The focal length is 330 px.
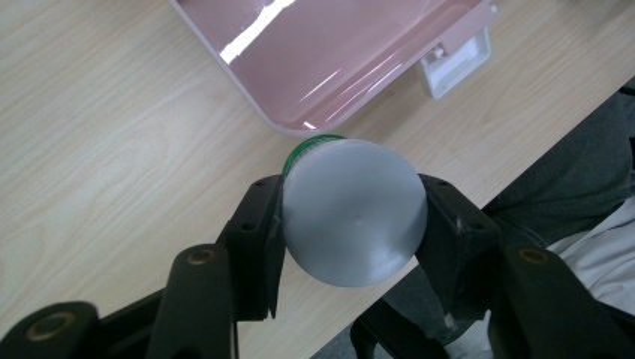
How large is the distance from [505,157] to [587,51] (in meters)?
0.132

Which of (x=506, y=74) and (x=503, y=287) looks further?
(x=506, y=74)

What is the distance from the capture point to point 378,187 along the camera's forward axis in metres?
0.087

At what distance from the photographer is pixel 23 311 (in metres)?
0.266

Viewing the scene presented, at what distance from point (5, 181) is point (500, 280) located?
332 mm

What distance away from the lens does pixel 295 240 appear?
89 millimetres

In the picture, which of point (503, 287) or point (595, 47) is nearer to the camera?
point (503, 287)

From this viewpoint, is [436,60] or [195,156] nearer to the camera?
[436,60]

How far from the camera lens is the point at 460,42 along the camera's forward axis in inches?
6.44

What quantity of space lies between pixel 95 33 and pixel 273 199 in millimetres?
244

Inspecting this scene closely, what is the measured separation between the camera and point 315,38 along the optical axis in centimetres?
27.0

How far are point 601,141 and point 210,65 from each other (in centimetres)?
46.8

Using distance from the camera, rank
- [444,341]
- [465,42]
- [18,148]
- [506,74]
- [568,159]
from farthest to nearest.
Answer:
[444,341] → [568,159] → [506,74] → [18,148] → [465,42]

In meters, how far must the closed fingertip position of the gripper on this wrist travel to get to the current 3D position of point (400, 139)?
0.203

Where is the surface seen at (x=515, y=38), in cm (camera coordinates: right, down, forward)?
(18.7, -13.4, 30.4)

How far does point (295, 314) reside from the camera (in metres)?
0.314

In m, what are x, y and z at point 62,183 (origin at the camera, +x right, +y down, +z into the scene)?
(-0.202, 0.003, 0.255)

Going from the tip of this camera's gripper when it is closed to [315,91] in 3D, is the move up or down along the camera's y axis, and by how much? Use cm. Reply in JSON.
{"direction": "up", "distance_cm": 8.3}

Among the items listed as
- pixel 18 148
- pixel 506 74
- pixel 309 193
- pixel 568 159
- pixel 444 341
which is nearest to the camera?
pixel 309 193

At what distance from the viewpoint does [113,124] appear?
0.254 m

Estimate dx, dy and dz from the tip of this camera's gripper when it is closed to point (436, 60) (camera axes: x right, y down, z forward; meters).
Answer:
(0.051, -0.068, 0.052)

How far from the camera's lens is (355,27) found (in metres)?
0.274

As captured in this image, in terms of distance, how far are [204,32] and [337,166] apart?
222 millimetres

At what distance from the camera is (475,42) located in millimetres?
184

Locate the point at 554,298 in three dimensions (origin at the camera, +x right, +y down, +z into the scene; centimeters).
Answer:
(4.1, 2.1, 5.6)

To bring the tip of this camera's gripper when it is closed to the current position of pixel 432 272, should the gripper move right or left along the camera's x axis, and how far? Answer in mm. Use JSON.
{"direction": "right", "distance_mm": 21}

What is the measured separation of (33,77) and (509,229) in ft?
1.745
